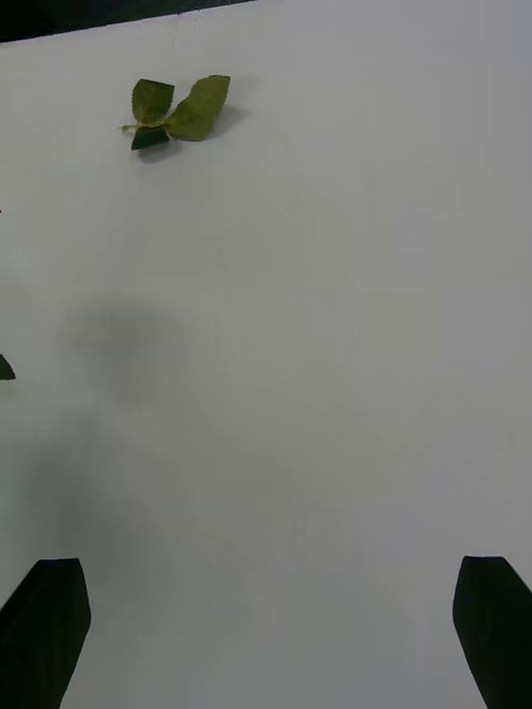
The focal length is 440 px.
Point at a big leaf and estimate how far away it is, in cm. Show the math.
Pixel: (200, 112)
Opposite edges: (178, 138), (227, 76)
Apparent size = sqrt((227 - 178)^2 + (138 - 76)^2) = 79 px
Physical size ≈ 6.6 cm
Depth = focal length * physical size / apparent size = 440 * 6.6 / 79 = 36.8 cm
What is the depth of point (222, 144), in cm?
35.9
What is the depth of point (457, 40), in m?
0.305
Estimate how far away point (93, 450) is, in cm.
36.0
